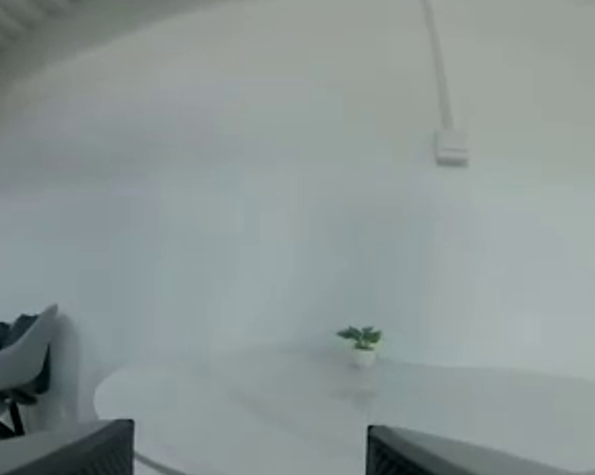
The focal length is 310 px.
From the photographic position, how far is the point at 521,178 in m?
0.795

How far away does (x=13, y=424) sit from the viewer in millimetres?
842

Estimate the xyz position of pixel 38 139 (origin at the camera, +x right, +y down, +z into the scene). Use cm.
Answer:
(-127.1, -53.5, 122.2)

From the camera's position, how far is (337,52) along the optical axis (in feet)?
3.186

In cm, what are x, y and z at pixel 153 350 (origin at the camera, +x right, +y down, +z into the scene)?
(-46.0, 36.2, 88.9)

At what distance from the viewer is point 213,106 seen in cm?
102.0

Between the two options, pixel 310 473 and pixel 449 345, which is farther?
pixel 449 345

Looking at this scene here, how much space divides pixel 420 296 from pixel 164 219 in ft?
2.662

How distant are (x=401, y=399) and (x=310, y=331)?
0.390m

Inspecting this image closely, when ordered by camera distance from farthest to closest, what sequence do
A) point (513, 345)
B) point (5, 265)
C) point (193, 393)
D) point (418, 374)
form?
point (5, 265)
point (513, 345)
point (418, 374)
point (193, 393)

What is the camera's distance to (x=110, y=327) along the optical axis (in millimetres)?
935

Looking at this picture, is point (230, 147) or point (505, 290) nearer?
point (505, 290)

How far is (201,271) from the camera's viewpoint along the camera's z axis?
0.909m

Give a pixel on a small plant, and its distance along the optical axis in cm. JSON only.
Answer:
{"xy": [360, 341], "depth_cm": 68.2}

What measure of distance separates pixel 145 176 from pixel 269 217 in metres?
0.498

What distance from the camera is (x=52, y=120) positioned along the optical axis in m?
1.218

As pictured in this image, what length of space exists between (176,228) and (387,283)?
66.2 cm

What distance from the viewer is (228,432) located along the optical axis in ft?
0.931
